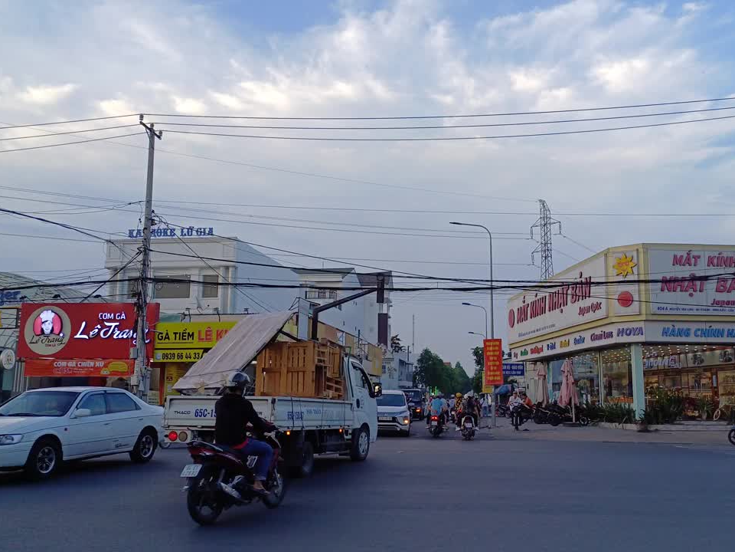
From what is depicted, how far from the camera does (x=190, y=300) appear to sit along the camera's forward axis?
49.7 meters

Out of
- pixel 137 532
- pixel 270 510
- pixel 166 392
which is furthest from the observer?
pixel 166 392

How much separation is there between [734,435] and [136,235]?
38.5m

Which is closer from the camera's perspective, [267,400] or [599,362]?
[267,400]

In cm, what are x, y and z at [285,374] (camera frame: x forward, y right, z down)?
(1514, -164, 198)

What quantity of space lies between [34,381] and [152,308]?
15.7 metres

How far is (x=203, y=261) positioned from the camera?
49.3m

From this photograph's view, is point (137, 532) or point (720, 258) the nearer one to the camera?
point (137, 532)

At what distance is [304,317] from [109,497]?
1460 cm

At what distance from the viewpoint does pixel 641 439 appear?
1001 inches

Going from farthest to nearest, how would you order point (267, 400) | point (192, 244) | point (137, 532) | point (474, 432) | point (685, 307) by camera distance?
1. point (192, 244)
2. point (685, 307)
3. point (474, 432)
4. point (267, 400)
5. point (137, 532)

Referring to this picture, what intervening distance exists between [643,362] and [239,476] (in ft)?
86.3

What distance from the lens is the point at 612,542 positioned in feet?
25.0

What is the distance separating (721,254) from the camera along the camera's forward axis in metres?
30.6

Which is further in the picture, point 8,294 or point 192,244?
point 192,244

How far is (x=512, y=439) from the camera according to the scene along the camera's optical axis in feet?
85.8

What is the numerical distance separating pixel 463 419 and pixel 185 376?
13.9m

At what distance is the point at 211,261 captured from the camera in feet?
163

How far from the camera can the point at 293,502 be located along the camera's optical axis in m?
10.3

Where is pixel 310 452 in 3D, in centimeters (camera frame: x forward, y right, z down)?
(1351, -102, 317)

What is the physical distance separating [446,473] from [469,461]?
8.16 feet

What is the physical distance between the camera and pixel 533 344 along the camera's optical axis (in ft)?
139

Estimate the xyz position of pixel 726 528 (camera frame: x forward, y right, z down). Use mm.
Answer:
(8275, 4084, 2870)
